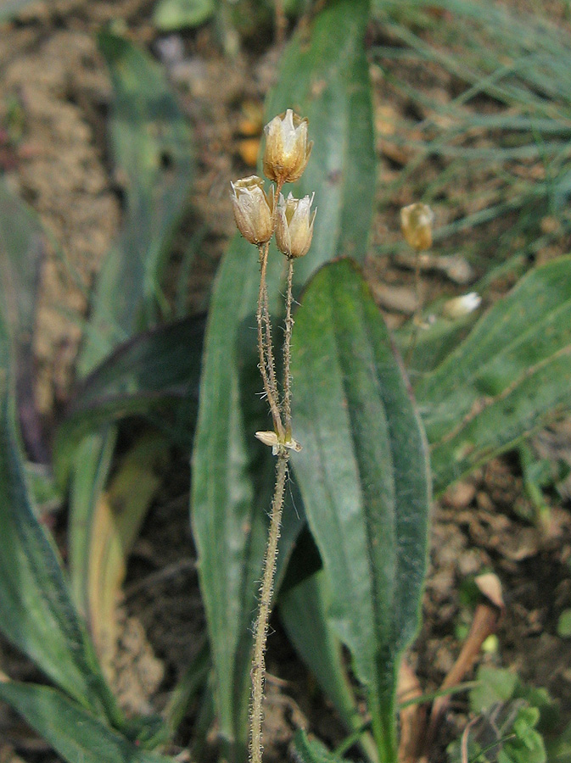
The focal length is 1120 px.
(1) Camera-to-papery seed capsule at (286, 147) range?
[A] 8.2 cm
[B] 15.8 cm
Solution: A
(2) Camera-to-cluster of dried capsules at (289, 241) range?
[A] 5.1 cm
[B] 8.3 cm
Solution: B
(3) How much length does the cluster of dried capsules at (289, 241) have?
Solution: 2.5 cm
